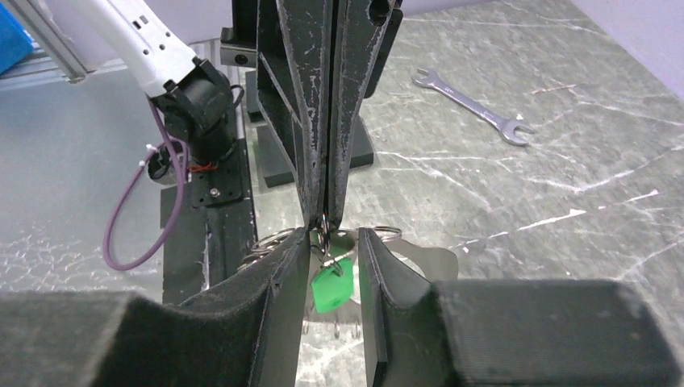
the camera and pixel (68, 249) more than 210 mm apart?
yes
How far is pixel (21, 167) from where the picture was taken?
The camera is 537 mm from pixel (21, 167).
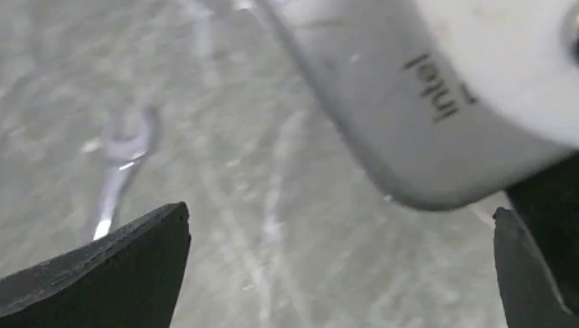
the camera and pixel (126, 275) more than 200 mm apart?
no
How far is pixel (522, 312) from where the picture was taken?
The camera is 117 mm from pixel (522, 312).
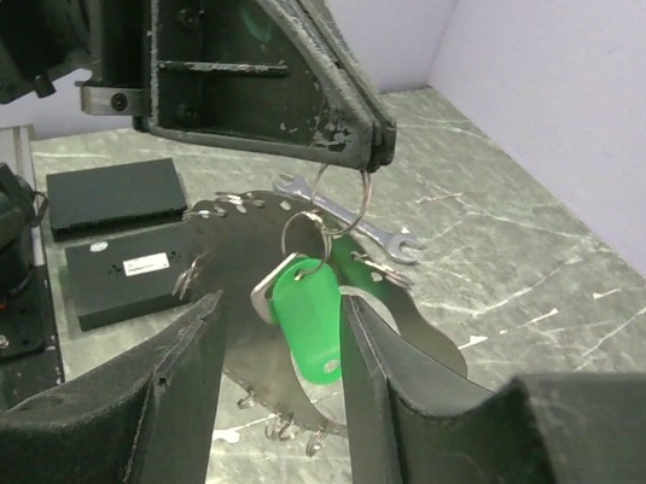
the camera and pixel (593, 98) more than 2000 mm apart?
no
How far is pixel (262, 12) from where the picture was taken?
The camera is 153 mm from pixel (262, 12).
